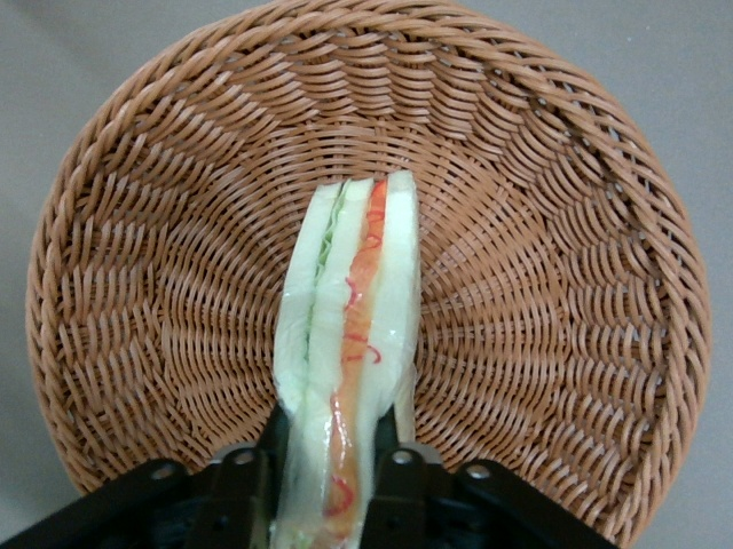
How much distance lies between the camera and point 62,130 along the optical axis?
24.1cm

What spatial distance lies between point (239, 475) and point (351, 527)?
4.1 cm

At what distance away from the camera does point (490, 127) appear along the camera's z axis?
0.631 ft

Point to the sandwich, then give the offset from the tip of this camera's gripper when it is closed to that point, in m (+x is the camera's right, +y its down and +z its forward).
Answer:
(349, 309), offset (0.005, -0.042, -0.009)

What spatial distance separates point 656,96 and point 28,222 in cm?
33.9

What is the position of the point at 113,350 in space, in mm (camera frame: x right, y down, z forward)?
(-131, 36, 227)

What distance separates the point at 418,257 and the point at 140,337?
0.162 metres

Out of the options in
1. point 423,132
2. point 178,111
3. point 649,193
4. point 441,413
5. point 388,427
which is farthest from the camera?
point 441,413

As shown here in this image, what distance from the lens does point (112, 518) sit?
9.3 cm

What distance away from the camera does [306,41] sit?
174 mm

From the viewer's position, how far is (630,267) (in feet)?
0.598

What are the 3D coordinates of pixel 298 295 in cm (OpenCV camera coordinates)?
(-2.6, 0.5, 16.0)

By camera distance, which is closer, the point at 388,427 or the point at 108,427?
the point at 388,427

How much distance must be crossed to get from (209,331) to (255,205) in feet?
0.237

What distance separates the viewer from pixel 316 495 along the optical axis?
0.429ft

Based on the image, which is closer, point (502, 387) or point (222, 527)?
point (222, 527)

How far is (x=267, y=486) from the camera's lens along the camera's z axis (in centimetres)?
11.7

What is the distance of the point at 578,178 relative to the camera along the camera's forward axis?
0.182 m
